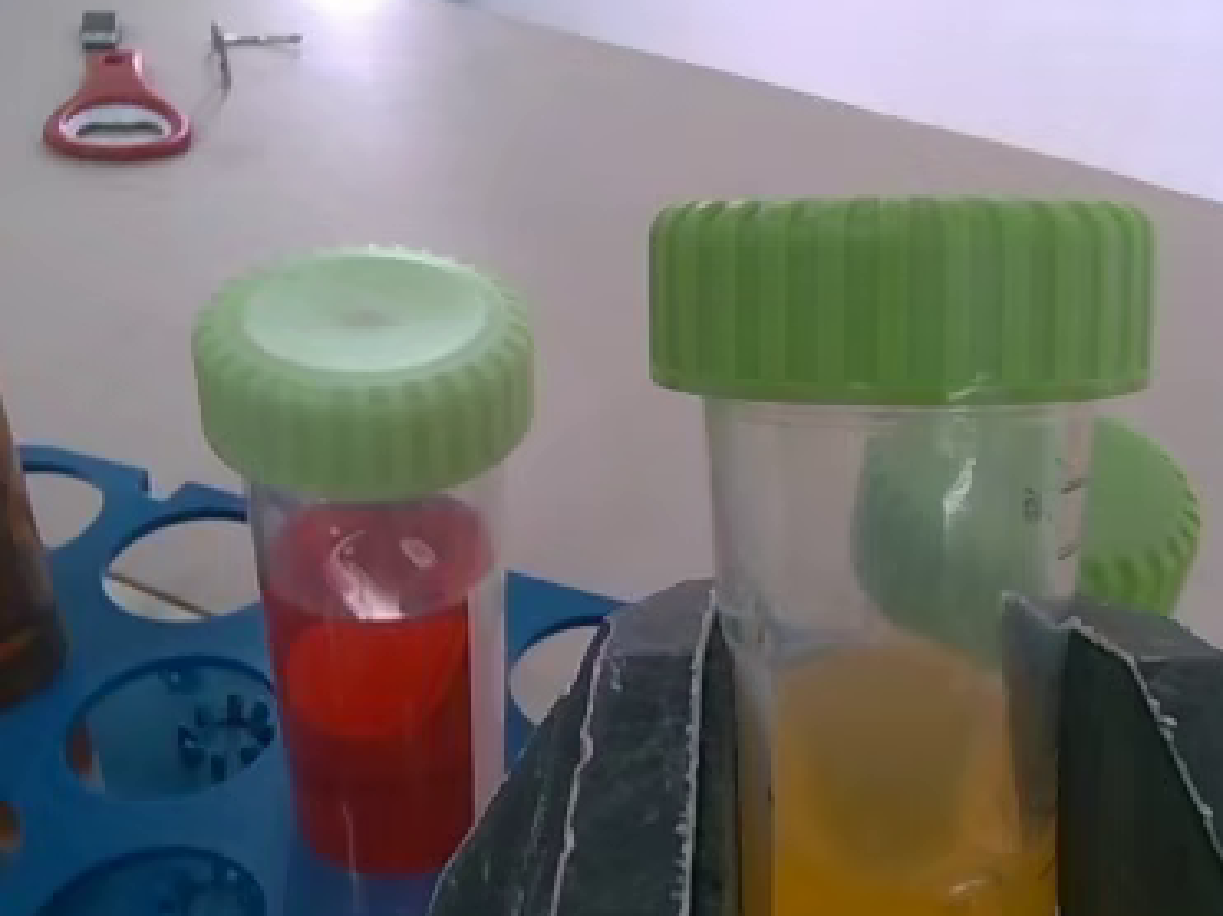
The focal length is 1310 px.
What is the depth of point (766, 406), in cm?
8.1
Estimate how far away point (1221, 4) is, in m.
0.728
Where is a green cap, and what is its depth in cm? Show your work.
Location: (364, 370)
Endpoints: (196, 373), (532, 373)
Apparent span = 532 − 196 = 336 px
Real span ≈ 3.2 cm
Depth = focal length × real span ÷ apparent span = 1310 × 3.2 ÷ 336 = 12.5 cm
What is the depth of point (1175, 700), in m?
0.077
